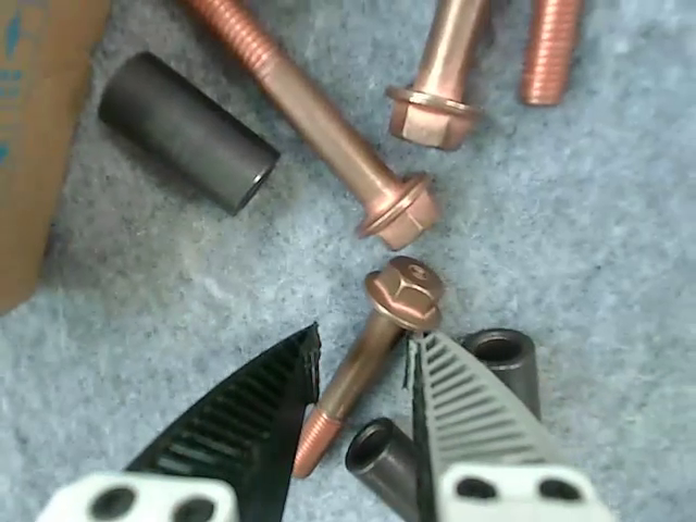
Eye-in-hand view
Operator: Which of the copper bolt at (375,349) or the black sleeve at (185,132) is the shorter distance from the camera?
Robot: black sleeve
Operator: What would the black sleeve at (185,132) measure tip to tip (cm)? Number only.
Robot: 3.5
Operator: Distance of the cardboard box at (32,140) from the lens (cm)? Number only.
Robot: 9.7
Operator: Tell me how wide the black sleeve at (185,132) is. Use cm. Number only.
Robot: 1.5
